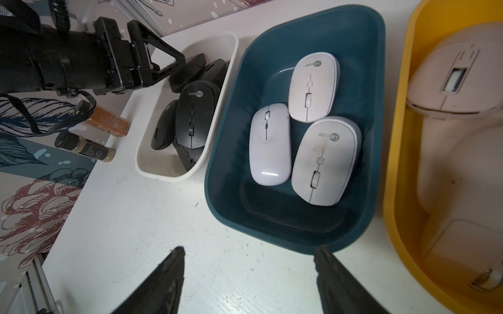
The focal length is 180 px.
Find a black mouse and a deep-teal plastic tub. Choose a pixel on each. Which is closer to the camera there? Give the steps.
Black mouse: at (200, 94), depth ~ 24.4 cm
Deep-teal plastic tub: at (266, 212), depth ~ 22.1 cm
Compare the depths: 22.1 < 24.4
Answer: deep-teal plastic tub
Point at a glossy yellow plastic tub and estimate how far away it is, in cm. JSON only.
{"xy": [439, 17], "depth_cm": 16.5}
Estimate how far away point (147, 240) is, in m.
0.308
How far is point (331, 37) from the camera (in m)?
0.217
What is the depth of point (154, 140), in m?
0.295
